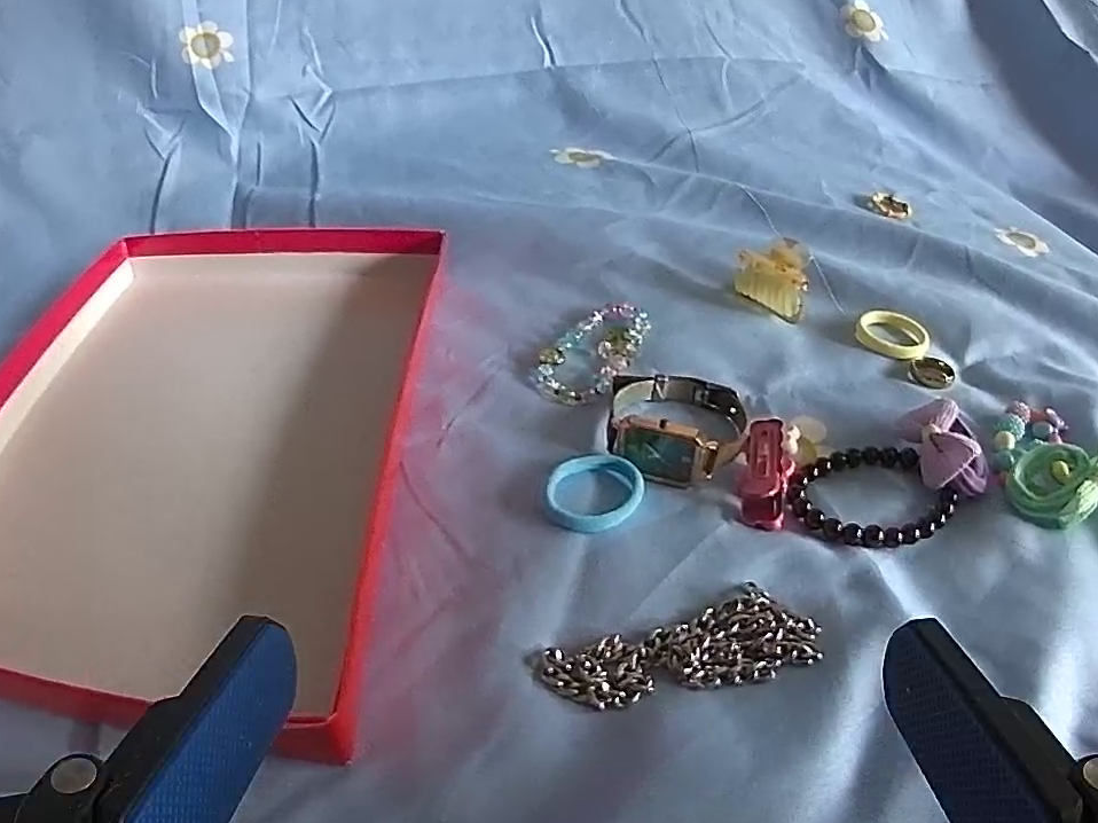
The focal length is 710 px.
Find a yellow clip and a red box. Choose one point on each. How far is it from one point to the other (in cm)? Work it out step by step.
Yellow clip: pixel (771, 276), depth ≈ 34.4 cm
Red box: pixel (161, 472), depth ≈ 25.2 cm
Gap in the image plane ≈ 28.4 cm
Depth gap = 34.4 − 25.2 = 9.2 cm
Distance = √(gap in the image plane² + depth gap²) = √(28.4² + 9.2²) = 29.9 cm
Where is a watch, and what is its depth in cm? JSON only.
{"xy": [669, 452], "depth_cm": 26.1}
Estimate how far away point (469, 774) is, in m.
0.17
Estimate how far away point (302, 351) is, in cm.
32.1
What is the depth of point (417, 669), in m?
0.20
